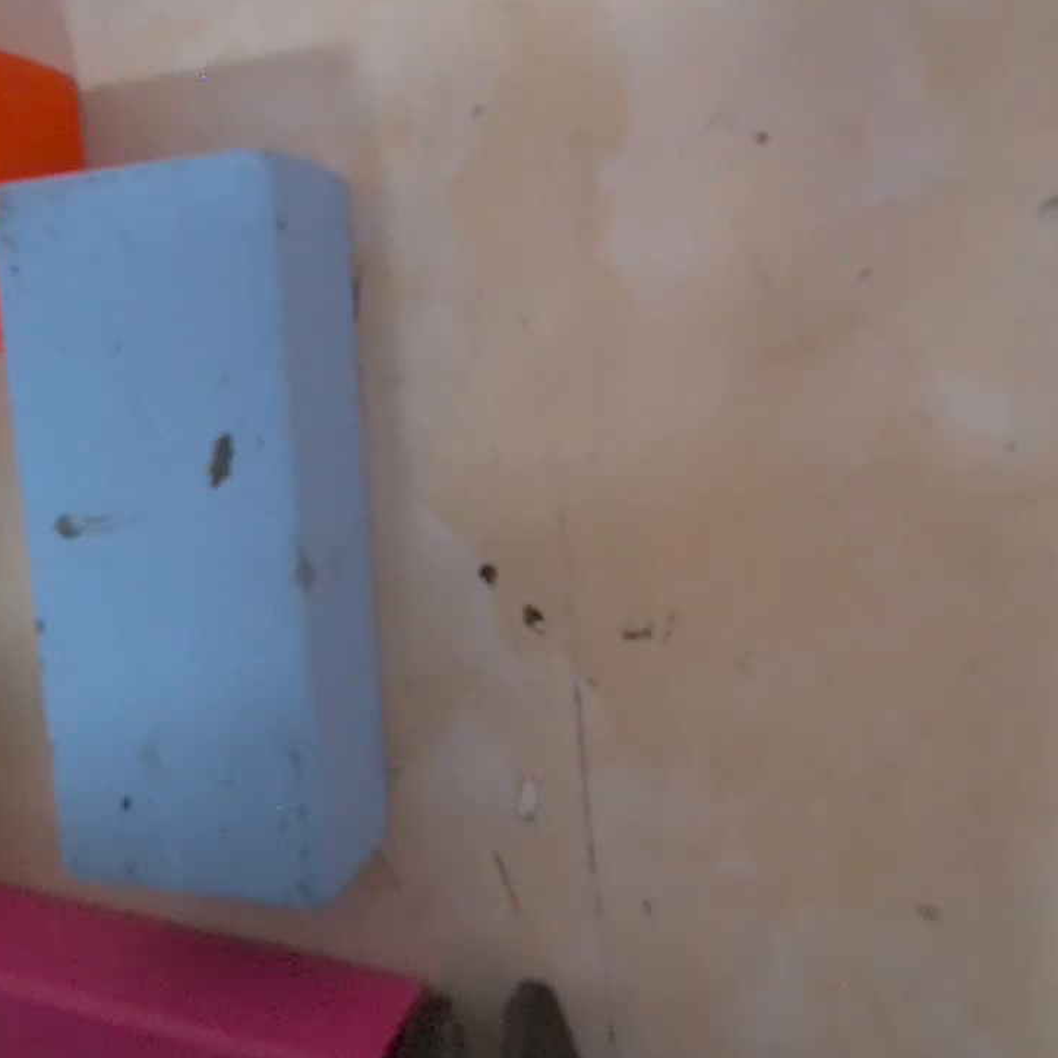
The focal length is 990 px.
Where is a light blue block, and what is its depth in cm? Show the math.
Pixel: (174, 275)
Edges: (164, 163), (245, 899)
Apparent span = sqrt((245 - 164)^2 + (899 - 163)^2) = 740 px
Actual span ≈ 5.9 cm
Depth = focal length * actual span / apparent span = 990 * 5.9 / 740 = 7.9 cm
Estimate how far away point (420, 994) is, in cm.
9.8
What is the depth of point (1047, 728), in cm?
7.9
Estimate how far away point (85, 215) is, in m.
0.083
